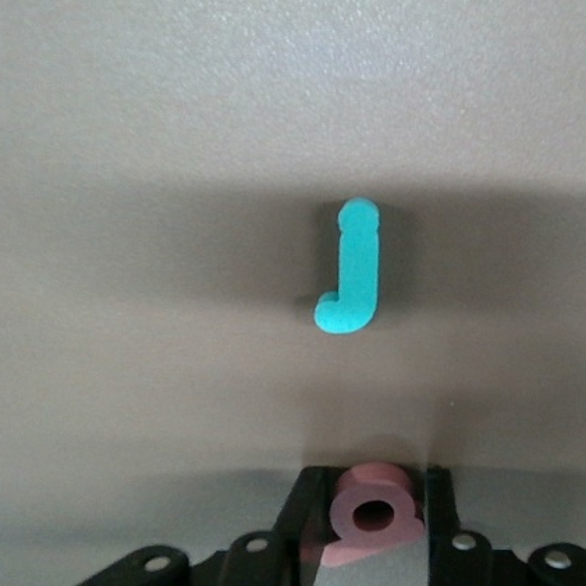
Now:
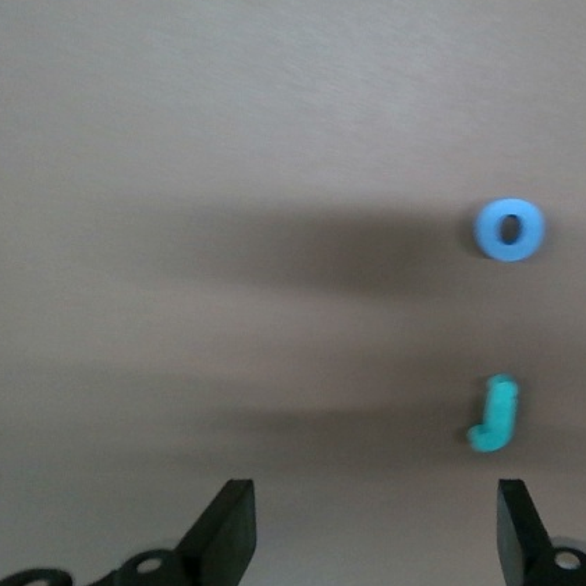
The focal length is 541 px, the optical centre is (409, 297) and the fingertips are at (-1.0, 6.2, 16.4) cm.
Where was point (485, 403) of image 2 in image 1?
[339, 252]
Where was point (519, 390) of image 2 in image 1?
[381, 217]
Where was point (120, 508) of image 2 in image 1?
out of view
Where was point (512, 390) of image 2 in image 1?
[372, 219]
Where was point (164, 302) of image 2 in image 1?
out of view
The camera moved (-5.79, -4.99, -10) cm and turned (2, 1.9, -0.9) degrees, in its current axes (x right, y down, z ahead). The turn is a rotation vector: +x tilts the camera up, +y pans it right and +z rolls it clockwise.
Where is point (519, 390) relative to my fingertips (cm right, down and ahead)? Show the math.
In image 1: (381, 217)
Lens distortion: small
With the camera's turn undone = (381, 217) rotated by (-2, -1.9, 0.9) degrees = (364, 235)
Parallax in x = 364 - 519 = -155 px
Pixels from centre = 364 - 409 = -45 px
Depth = (focal length * move right - pixels from centre * move ahead) / parallax = (541 * (-5.79) - (-45) * (-10)) / (-155) = (-3132.39 - 450) / (-155) = -3582.39 / (-155) = 23.1 cm
Right of the camera = (x - centre x) * depth / focal length = (519 - 409) * 23.1 / 541 = 4.7 cm
Down from the camera = (y - centre y) * depth / focal length = (390 - 297) * 23.1 / 541 = 4.0 cm
Offset = (right, down, depth) - fingertips = (4.7, 4.0, 23.1) - (-1.0, 6.2, 16.4) = (5.7, -2.2, 6.7) cm
If I closed now, would that point be between the fingertips? no
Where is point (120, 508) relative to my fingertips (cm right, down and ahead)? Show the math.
In image 1: out of view, so can't triangulate
Depth by eye: about 23.0 cm
Right of the camera: about -12.4 cm
Down from the camera: about 9.1 cm
Offset = (right, down, depth) - fingertips = (-12.4, 9.1, 23.0) - (-1.0, 6.2, 16.4) = (-11.4, 2.9, 6.6) cm
If I closed now, would that point be between the fingertips? no
